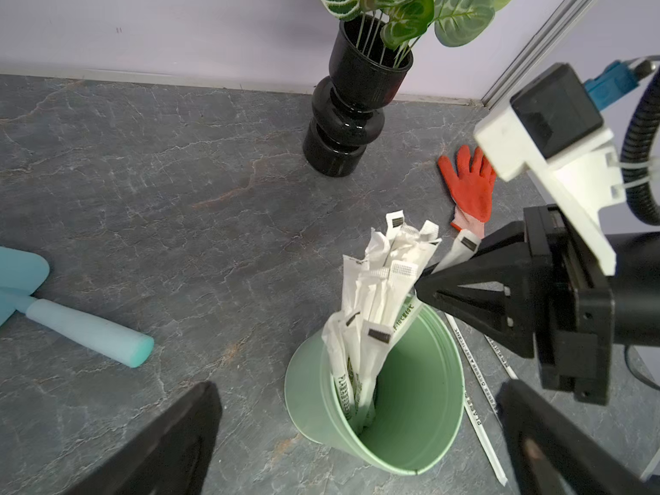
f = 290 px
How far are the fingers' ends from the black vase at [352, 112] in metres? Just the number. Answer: 0.32
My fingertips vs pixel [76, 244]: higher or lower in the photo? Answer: lower
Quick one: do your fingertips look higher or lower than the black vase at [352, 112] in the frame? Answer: lower
